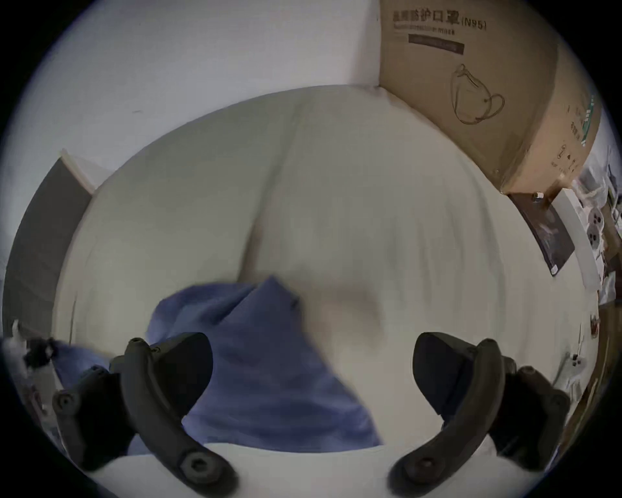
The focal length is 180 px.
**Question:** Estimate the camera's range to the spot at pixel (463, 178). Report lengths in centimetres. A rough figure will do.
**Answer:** 20 centimetres

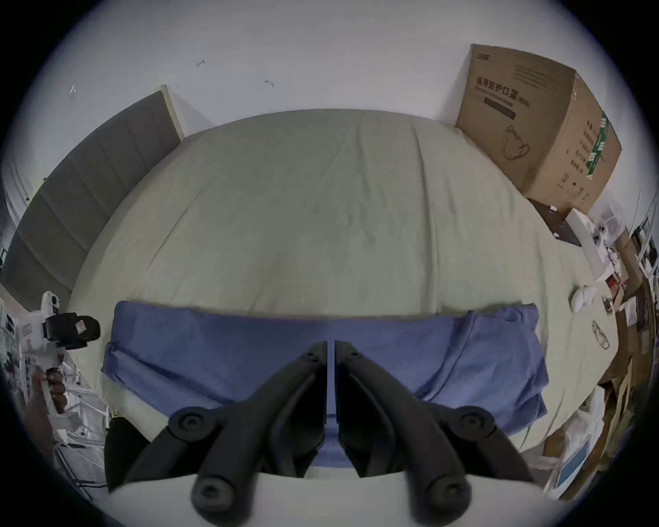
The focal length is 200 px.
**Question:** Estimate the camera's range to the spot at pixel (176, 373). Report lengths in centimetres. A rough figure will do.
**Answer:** 18 centimetres

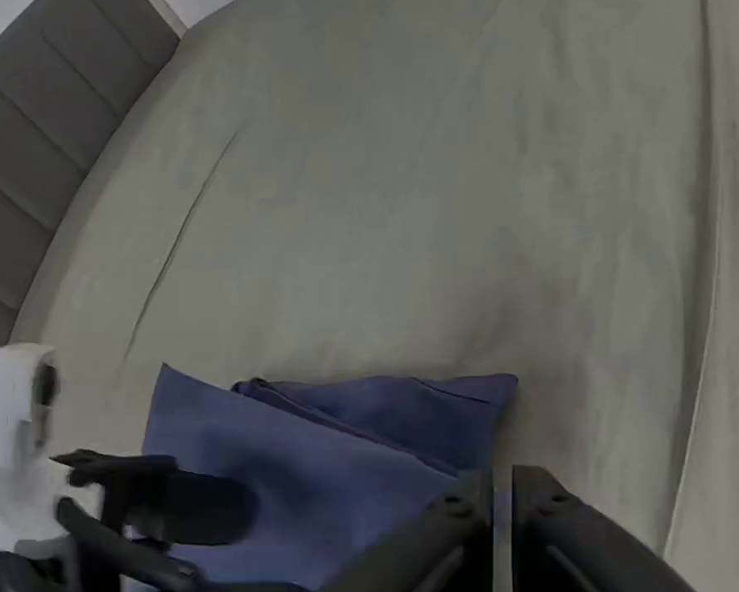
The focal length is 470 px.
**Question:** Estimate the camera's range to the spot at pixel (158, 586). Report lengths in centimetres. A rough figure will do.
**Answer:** 15 centimetres

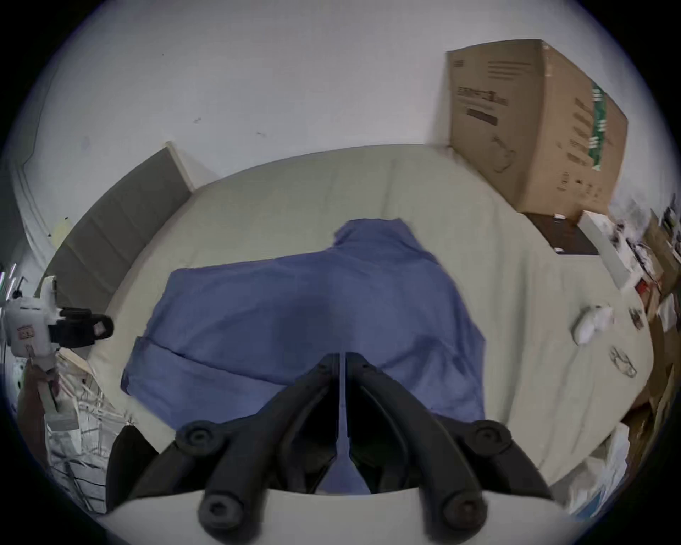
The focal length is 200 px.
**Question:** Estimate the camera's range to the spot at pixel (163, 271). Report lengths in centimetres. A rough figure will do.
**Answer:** 48 centimetres

